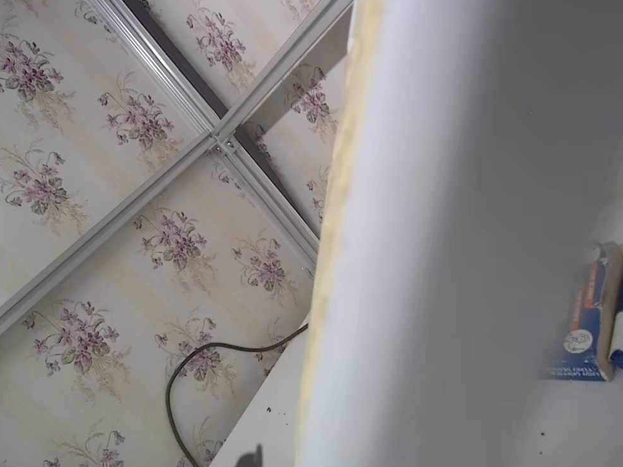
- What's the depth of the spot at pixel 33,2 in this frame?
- 75.0 centimetres
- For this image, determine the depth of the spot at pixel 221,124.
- 83.3 centimetres
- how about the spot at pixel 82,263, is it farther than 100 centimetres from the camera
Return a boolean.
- false
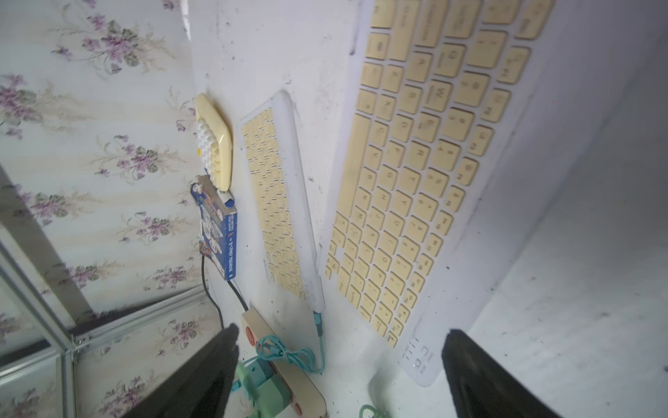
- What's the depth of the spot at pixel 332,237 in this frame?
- 24.8 centimetres
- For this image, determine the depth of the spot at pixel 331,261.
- 25.7 centimetres
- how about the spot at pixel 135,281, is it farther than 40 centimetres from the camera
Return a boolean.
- true
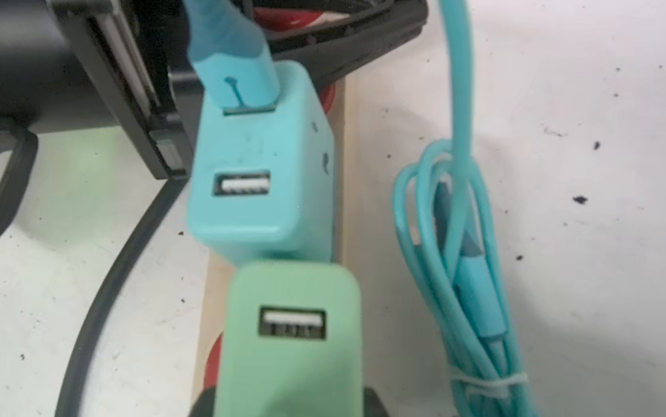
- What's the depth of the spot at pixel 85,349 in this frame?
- 16.4 centimetres
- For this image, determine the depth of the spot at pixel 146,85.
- 10.9 centimetres
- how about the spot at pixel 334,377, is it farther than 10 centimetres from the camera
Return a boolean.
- false
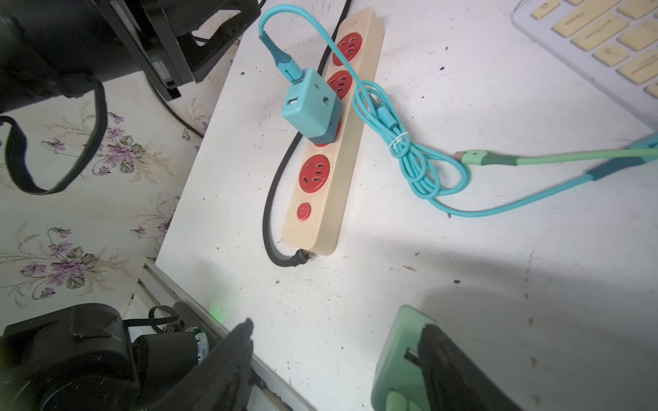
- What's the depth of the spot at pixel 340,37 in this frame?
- 26.9 centimetres
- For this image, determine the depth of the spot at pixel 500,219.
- 14.9 centimetres
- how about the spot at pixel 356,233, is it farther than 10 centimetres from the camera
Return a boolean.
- true
